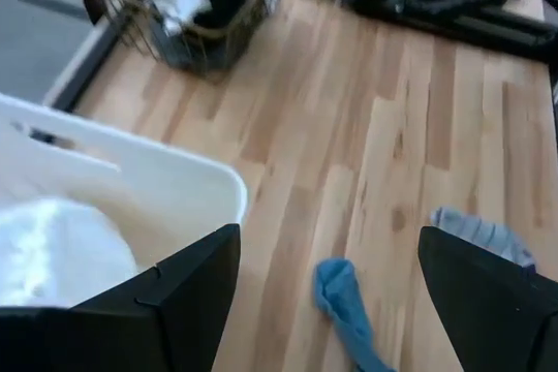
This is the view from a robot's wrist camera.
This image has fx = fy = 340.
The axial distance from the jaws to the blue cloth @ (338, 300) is 231 millimeters.
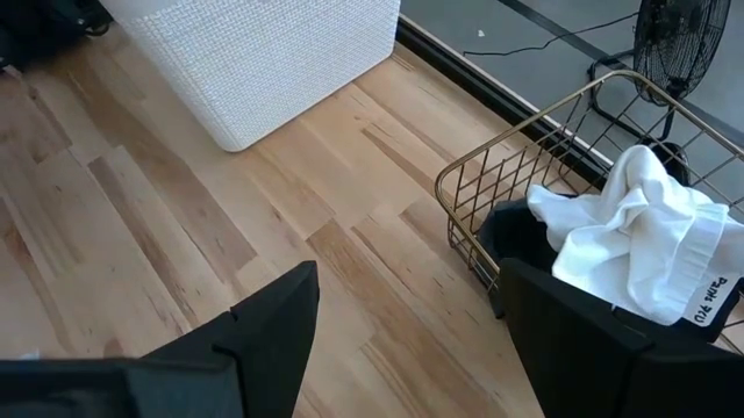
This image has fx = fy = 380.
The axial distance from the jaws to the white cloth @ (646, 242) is 141 millimeters.
